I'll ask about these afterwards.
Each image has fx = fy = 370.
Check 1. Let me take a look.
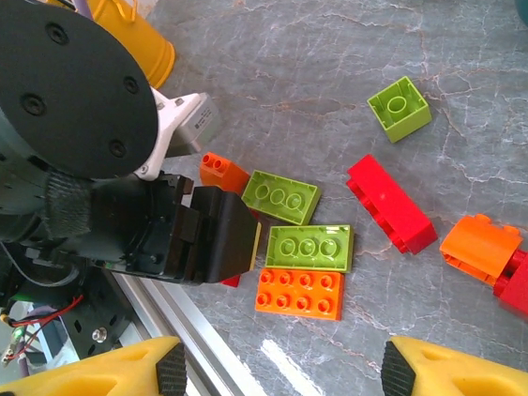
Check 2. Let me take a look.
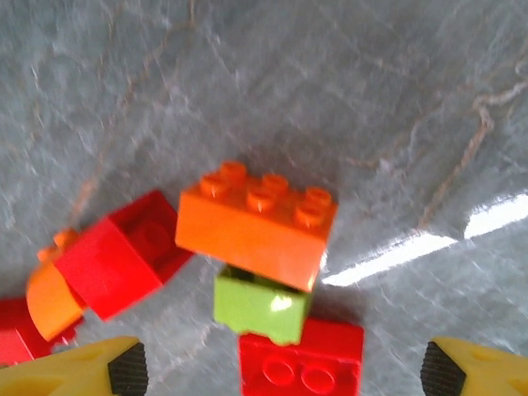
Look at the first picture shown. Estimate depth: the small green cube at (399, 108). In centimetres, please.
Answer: Roughly 26.0 centimeters.
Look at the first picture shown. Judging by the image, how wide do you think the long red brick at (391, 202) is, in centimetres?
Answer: Looks like 2.5 centimeters.
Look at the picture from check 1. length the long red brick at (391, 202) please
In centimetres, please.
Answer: Looks like 6.9 centimeters.
